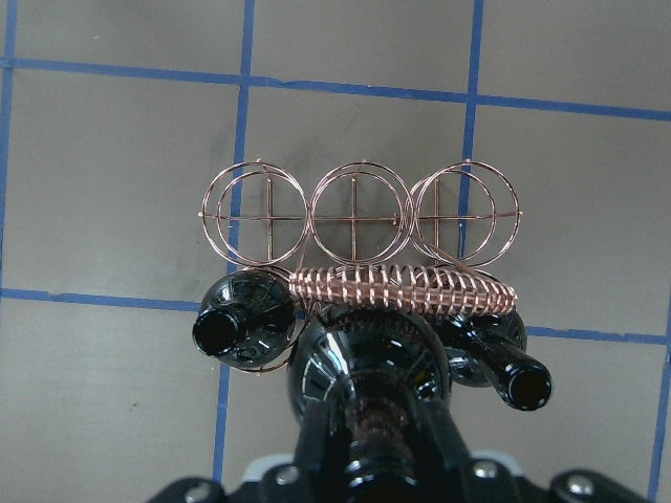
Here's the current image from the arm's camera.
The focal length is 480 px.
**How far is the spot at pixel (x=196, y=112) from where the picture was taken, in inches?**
It's about 19.8 inches away.

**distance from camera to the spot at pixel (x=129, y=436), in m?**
Close to 0.517 meters.

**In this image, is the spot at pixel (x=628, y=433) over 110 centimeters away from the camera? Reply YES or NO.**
NO.

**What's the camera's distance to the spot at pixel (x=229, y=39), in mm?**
It's roughly 500 millimeters from the lens.

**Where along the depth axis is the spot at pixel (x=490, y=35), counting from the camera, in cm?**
I'd say 50.4 centimeters.

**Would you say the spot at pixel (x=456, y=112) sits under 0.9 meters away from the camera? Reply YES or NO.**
YES.

